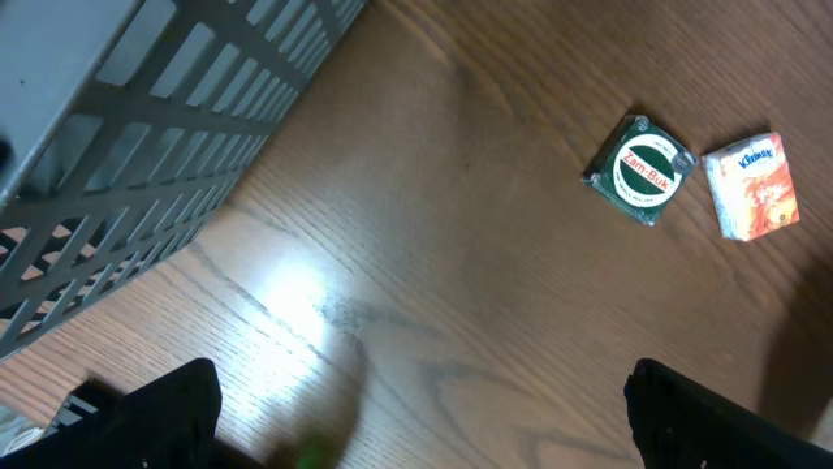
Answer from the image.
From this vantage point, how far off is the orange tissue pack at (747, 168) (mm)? 321 millimetres from the camera.
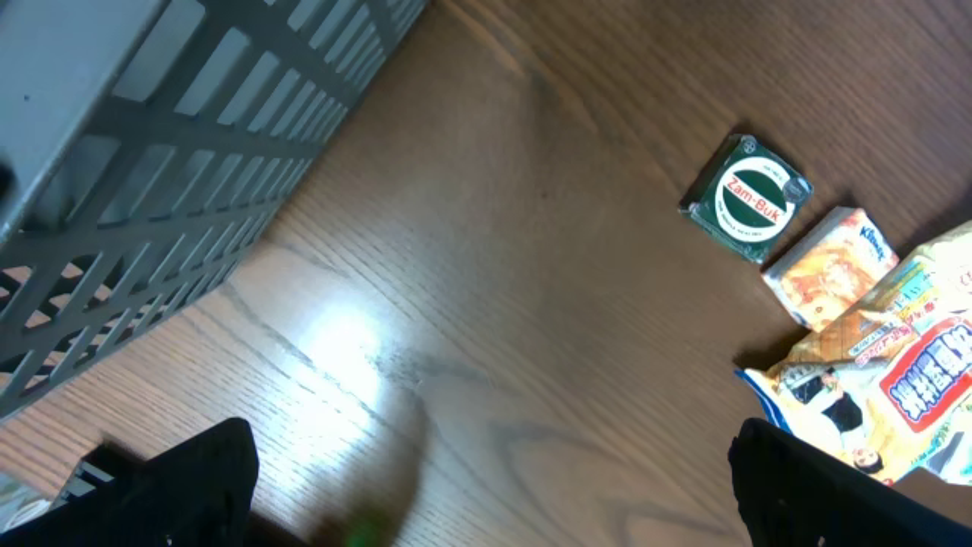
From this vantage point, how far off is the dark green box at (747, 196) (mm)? 327 millimetres from the camera.
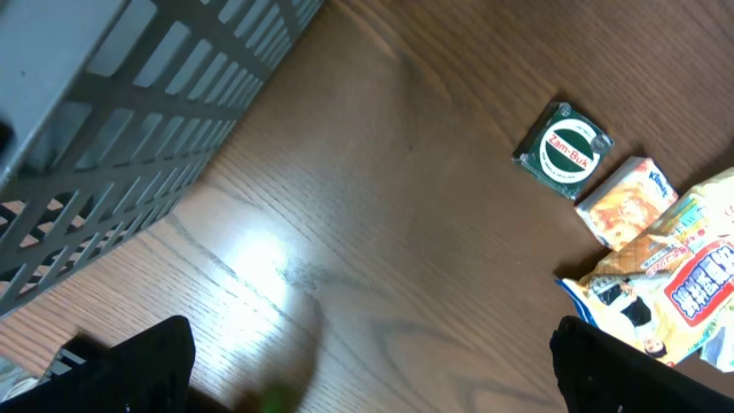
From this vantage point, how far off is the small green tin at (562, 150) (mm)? 325 millimetres from the camera.
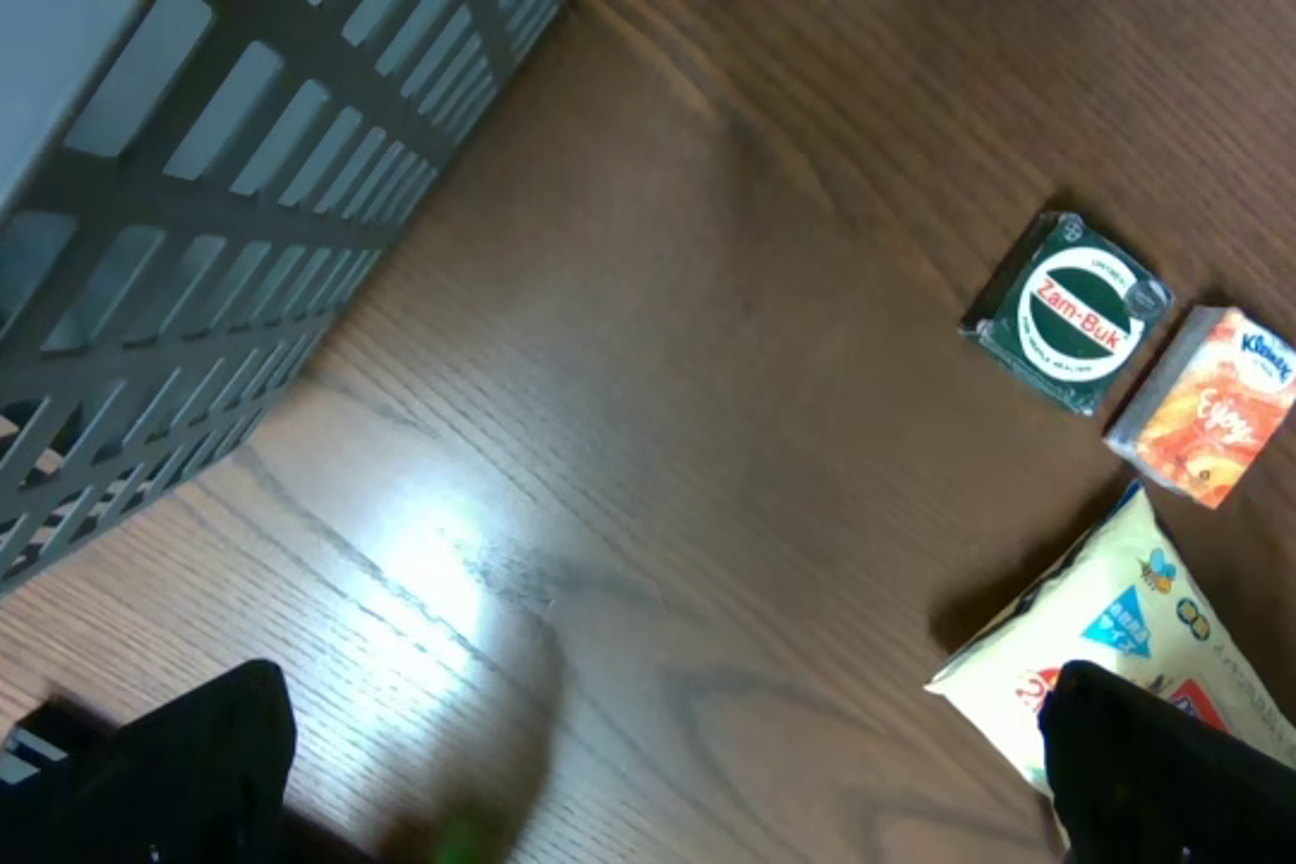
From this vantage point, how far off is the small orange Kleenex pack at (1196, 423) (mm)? 329 millimetres from the camera.
